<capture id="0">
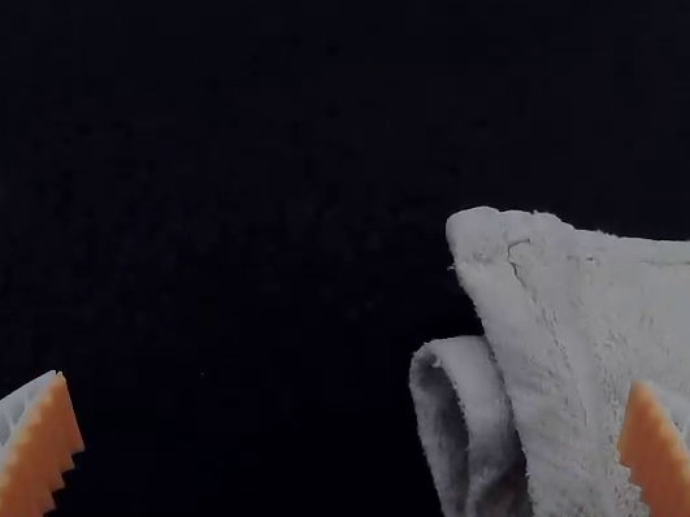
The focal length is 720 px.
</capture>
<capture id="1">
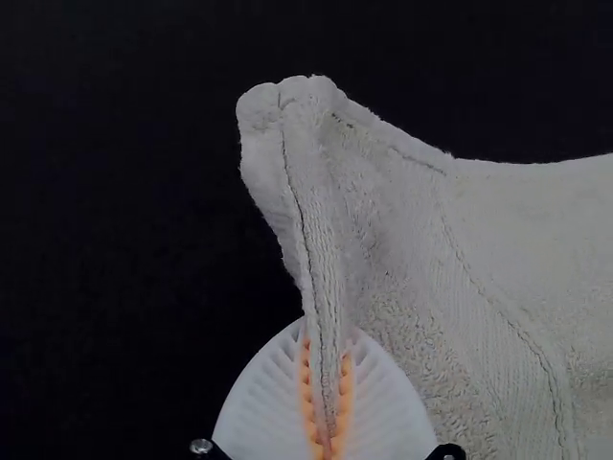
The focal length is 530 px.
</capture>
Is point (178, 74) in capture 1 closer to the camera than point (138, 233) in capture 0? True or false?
False
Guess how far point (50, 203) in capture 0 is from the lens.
179 mm
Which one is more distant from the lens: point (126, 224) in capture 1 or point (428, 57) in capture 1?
Point (428, 57) in capture 1
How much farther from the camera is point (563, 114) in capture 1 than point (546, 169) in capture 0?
32 mm
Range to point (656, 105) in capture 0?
237 mm
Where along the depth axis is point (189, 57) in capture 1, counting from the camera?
241 mm
